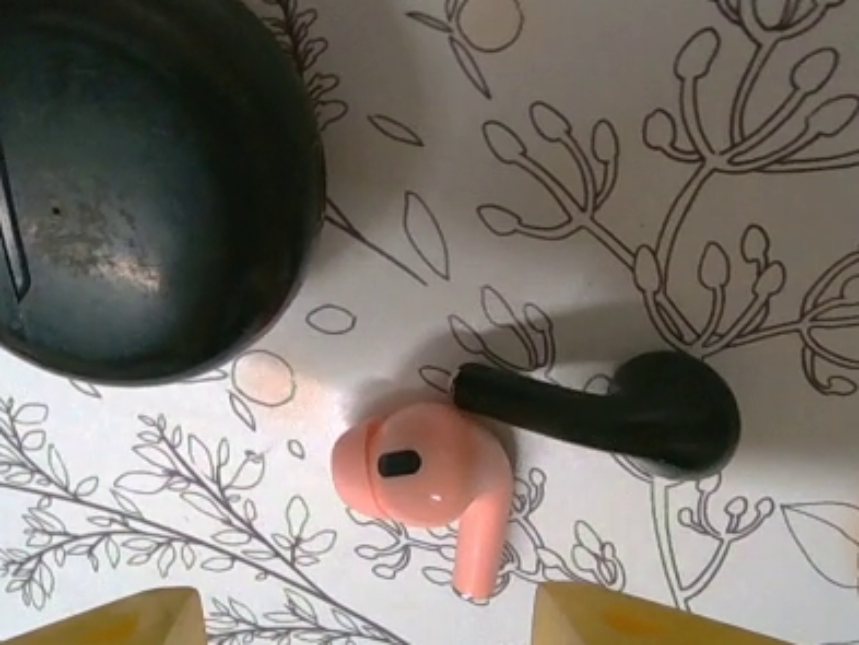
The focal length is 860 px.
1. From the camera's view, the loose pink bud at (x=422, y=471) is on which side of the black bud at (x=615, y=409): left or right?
left
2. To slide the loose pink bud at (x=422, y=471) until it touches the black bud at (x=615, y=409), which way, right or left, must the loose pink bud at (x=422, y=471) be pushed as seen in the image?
right
